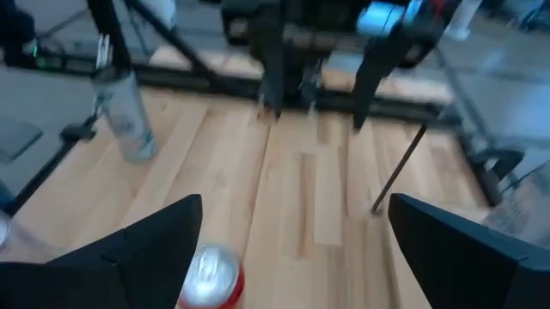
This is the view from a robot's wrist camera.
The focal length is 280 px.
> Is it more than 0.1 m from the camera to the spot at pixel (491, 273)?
No
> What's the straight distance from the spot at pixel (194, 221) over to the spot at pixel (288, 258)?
~31.3 cm
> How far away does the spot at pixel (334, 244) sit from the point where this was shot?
That's 40.3 cm.
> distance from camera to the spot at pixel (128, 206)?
Around 41.7 cm.
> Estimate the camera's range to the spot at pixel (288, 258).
Roughly 38.3 cm.
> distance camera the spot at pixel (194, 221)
9.7 cm or so.
